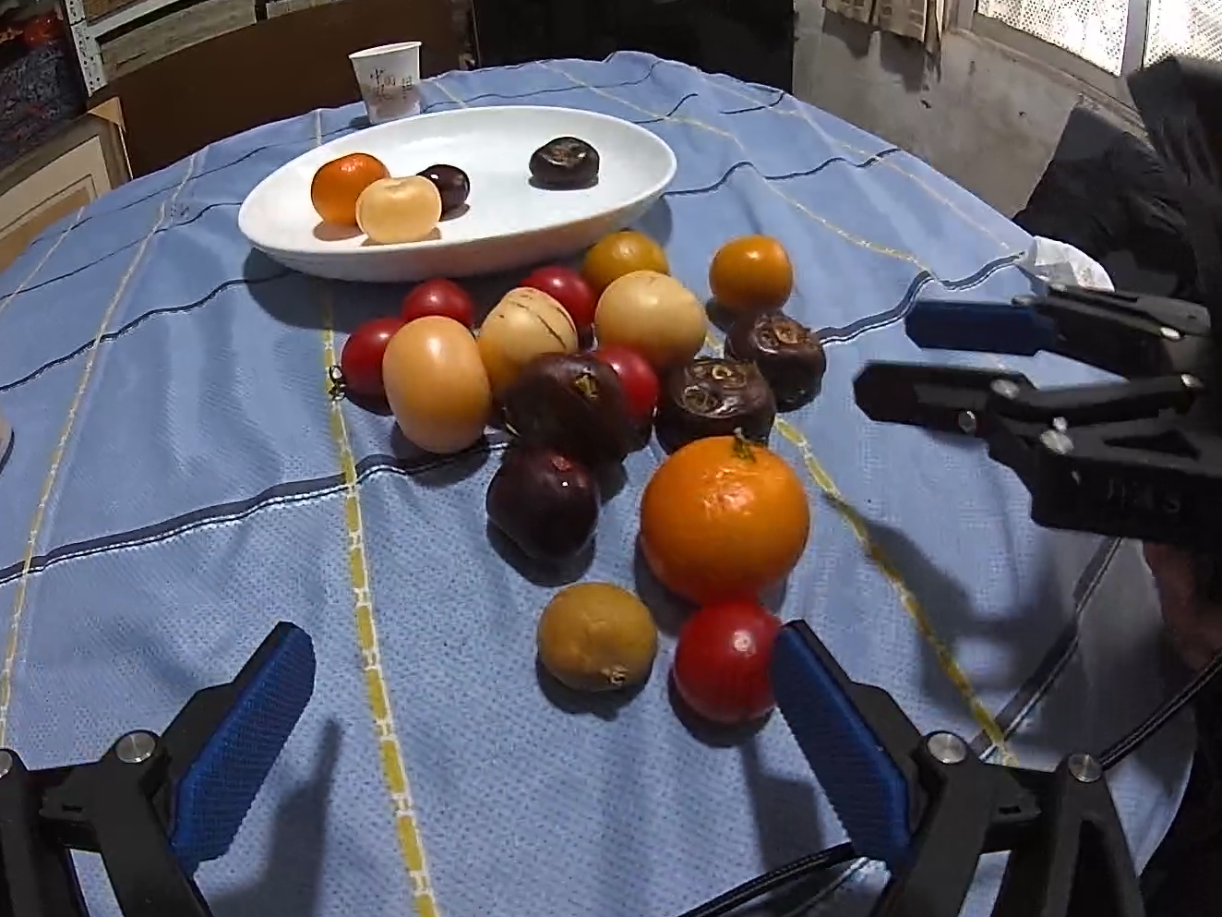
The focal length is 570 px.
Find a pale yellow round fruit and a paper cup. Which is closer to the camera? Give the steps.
Pale yellow round fruit: pixel (646, 312), depth: about 18.9 cm
Paper cup: pixel (385, 70), depth: about 43.3 cm
Depths: 18.9 < 43.3
Answer: pale yellow round fruit
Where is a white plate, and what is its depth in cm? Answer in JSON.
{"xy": [497, 170], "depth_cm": 34.6}
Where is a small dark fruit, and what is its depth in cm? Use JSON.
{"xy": [564, 162], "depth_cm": 30.7}
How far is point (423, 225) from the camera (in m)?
0.261
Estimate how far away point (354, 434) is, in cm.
19.8
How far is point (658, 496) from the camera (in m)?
0.140
